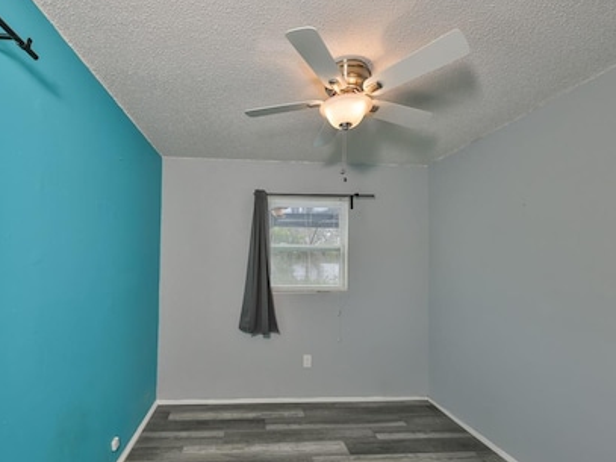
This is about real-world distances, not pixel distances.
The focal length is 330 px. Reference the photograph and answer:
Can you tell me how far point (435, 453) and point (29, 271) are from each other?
269cm

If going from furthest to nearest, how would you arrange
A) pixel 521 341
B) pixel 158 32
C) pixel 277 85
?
pixel 521 341, pixel 277 85, pixel 158 32

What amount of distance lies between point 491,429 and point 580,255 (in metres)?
1.41

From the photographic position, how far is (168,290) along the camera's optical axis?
2890 millimetres

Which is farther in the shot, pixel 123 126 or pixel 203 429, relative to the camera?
pixel 203 429

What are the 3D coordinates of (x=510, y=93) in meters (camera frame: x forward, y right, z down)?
(2.10, 1.11, -0.76)

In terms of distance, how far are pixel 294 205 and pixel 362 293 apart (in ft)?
3.51

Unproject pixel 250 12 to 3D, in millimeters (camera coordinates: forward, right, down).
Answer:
(1310, -240, -833)

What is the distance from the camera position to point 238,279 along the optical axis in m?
3.03

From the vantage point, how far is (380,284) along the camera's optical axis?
3.30m

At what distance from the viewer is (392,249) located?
11.0 ft

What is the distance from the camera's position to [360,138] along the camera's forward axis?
2700mm

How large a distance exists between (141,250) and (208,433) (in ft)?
4.89

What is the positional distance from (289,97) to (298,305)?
1.87 metres

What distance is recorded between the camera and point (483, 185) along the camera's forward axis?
2.76 meters

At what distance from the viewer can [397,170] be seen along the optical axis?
3.44 metres

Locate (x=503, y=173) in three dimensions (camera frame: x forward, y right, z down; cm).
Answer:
(256, 132, -39)

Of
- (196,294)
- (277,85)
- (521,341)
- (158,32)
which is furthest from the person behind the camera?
(196,294)

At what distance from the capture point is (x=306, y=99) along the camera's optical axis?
2.01 m

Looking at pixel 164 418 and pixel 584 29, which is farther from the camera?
pixel 164 418

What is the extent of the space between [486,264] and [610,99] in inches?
47.2

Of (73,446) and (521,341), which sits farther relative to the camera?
(521,341)

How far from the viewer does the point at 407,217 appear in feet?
11.2
